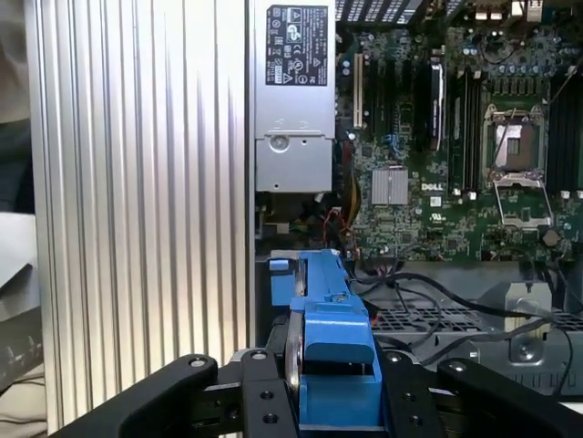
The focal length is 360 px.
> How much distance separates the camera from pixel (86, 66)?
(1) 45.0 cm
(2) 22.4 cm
(1) 45.0 cm
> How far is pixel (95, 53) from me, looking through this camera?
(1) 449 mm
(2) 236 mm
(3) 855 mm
(1) 449 mm
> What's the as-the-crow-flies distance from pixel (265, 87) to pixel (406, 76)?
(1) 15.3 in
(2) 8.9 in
(2) 8.9 in
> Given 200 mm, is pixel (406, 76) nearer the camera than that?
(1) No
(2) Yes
(1) No
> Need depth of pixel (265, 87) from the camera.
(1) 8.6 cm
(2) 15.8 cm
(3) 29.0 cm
(3) 29.0 cm
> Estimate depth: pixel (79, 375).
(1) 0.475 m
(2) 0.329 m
(1) 0.475 m
